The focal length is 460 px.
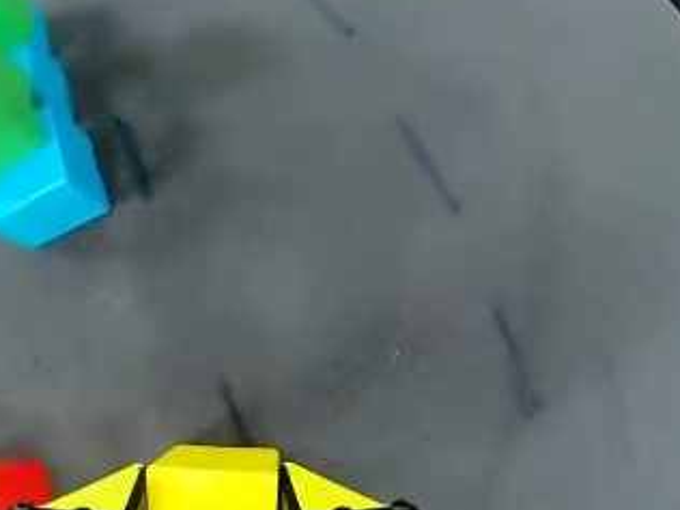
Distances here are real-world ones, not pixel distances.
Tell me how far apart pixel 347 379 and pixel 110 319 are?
7.2 cm

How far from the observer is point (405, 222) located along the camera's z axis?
0.136m

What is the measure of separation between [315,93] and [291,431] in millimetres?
104

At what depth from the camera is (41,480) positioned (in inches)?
4.11

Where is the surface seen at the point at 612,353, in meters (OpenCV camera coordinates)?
(0.096, 0.030, 0.134)

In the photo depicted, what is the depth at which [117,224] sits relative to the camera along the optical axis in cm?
12.8

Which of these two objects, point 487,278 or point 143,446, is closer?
point 143,446

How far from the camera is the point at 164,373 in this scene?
12.0cm

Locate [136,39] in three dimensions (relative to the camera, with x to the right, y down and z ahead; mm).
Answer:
(-70, -83, 143)

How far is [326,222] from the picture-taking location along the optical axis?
0.133 metres

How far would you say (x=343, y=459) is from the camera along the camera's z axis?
0.392ft

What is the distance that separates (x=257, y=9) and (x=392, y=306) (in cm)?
11.5

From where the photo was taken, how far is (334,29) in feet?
0.490

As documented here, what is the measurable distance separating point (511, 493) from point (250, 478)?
85 mm

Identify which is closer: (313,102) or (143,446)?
(143,446)

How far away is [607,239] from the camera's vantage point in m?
0.142

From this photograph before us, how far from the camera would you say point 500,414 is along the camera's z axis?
0.127 metres

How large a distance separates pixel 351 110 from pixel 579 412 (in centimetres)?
12.2

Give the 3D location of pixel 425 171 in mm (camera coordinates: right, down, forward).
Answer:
(27, -26, 140)

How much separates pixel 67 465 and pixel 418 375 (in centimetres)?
11.0

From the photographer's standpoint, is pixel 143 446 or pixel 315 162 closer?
pixel 143 446
